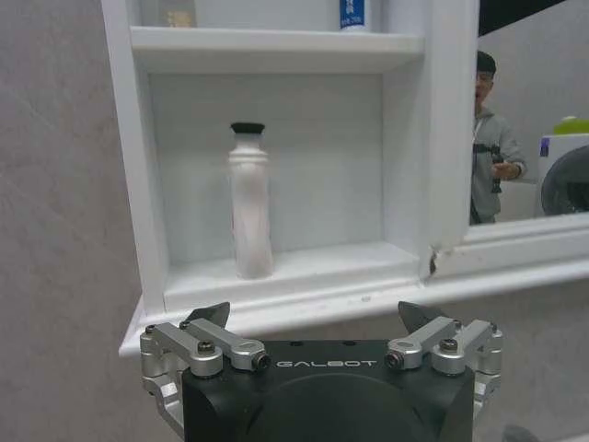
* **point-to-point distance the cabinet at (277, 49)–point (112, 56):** 0.14 m
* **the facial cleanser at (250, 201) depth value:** 0.34 m
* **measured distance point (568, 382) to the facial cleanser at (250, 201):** 0.65 m
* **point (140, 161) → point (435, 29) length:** 0.29 m
